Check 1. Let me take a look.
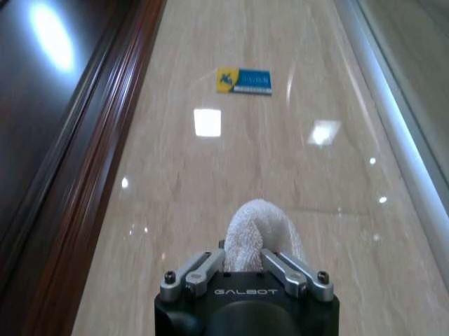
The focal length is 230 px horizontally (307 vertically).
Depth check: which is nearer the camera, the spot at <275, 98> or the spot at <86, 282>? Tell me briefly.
Closer: the spot at <86, 282>
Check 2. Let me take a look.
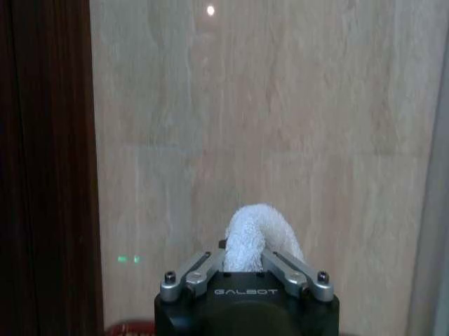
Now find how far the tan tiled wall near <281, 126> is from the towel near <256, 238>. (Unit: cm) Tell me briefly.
That's roughly 25.7 cm.
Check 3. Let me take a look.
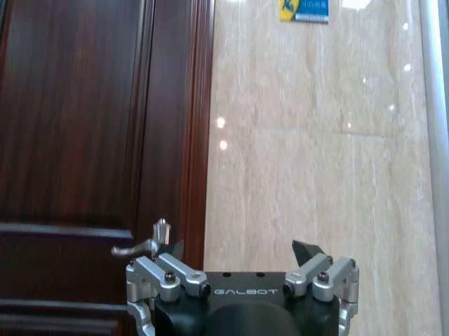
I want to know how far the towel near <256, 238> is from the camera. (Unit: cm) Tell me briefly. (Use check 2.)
Its depth is about 18.5 cm.
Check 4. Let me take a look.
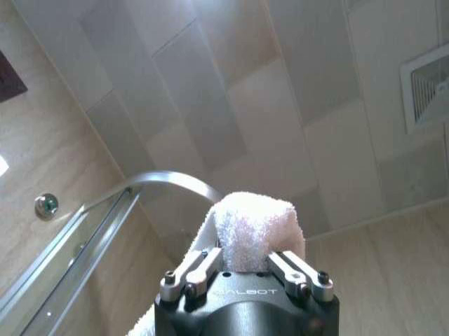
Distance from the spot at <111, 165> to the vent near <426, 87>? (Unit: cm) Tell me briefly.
180.1 cm or so.
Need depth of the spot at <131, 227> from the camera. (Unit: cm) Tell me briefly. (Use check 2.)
It's roughly 43.7 cm from the lens.
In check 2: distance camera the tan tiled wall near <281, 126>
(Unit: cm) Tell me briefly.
It's 41.0 cm away.
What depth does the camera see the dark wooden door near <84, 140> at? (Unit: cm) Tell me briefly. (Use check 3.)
Maybe 63.4 cm.
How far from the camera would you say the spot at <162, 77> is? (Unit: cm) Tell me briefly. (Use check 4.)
Roughly 127.5 cm.
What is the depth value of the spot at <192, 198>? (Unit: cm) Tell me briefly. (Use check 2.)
Maybe 43.1 cm.
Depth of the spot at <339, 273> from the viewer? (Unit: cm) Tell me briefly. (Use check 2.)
Looks like 44.2 cm.
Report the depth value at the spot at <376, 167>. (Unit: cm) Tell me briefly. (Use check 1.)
It's 49.3 cm away.
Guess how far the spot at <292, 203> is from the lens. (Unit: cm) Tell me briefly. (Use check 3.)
The depth is 53.3 cm.
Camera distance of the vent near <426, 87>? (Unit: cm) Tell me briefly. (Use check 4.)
It's roughly 101.0 cm from the lens.
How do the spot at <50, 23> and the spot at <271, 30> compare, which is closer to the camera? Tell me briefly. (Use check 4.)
The spot at <271, 30> sits closer.
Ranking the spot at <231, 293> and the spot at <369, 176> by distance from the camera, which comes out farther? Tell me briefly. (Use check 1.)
The spot at <369, 176> is more distant.
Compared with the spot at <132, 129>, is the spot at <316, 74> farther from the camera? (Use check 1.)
Yes
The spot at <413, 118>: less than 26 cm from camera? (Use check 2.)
No
